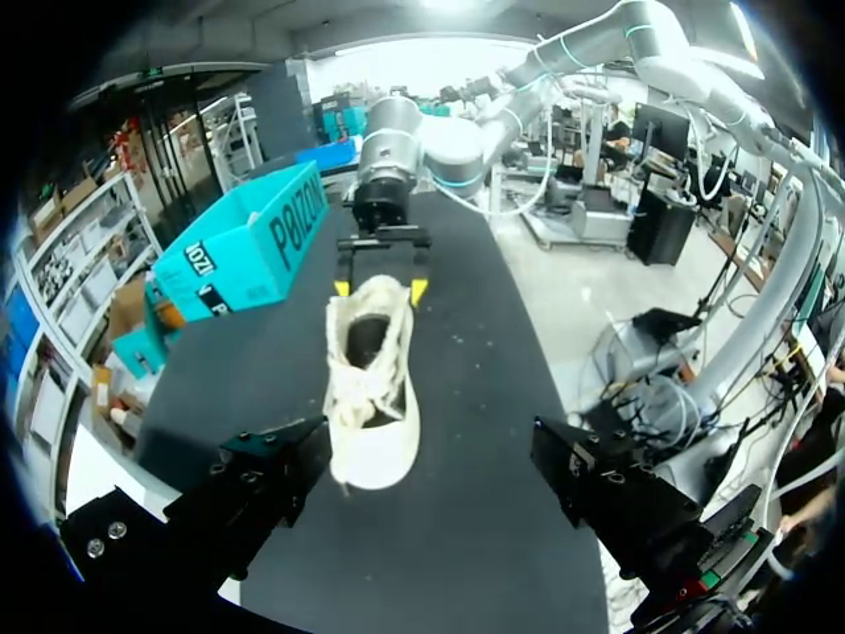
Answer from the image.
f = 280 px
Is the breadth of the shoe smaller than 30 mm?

No.

